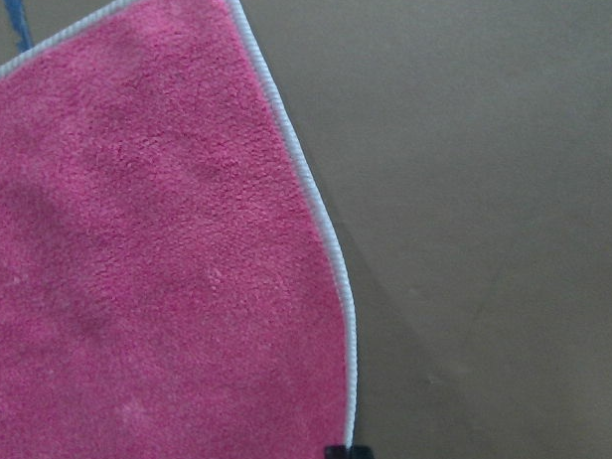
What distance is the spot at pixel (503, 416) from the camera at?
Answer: About 18.1 centimetres
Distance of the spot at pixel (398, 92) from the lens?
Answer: About 18.9 centimetres
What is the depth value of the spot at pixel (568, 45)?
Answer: About 17.6 centimetres
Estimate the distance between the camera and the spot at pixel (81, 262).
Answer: About 21.5 centimetres
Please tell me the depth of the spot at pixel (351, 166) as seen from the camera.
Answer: About 19.3 centimetres
